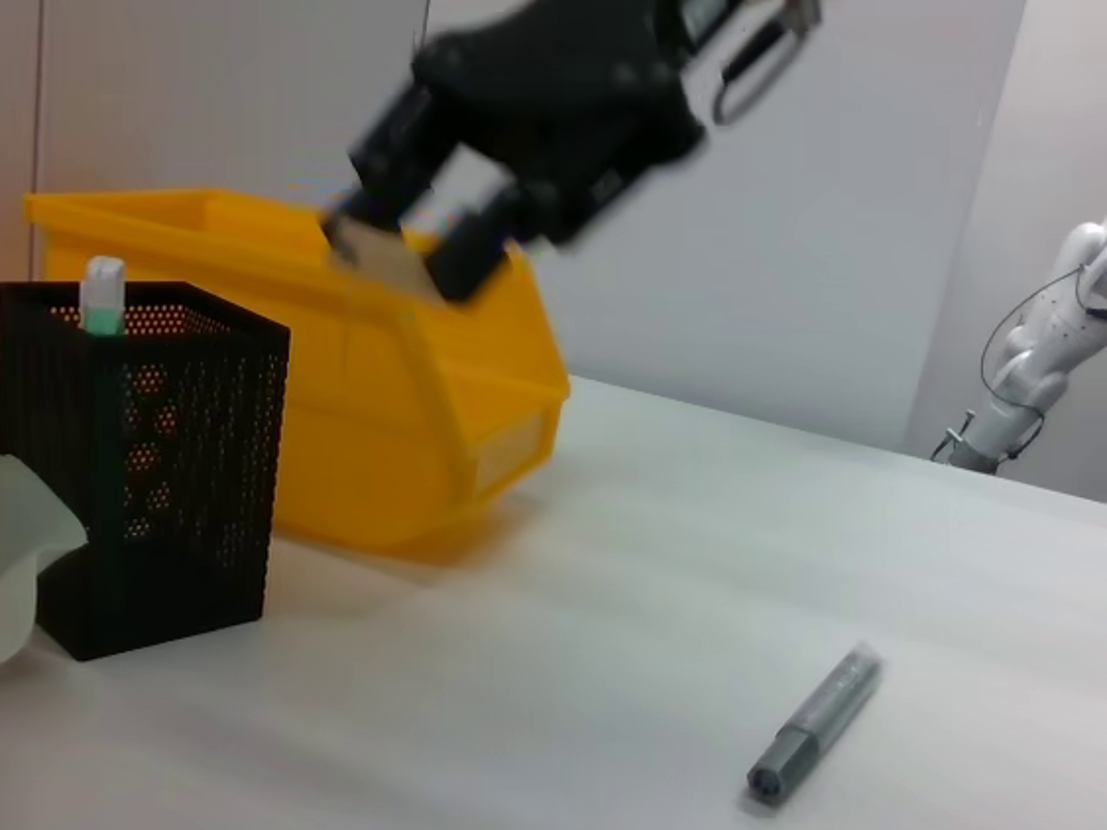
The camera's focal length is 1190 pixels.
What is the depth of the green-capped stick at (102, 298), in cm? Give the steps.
Actual span ≈ 2.3 cm
Opposite edges: (102, 256), (102, 335)
Span in pixels = 335 - 256 = 79 px
Distance from the camera = focal length * actual span / span in pixels = 1190 * 2.3 / 79 = 34.6 cm
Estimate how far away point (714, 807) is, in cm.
36.7
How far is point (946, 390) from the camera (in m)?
2.49
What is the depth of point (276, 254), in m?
0.47
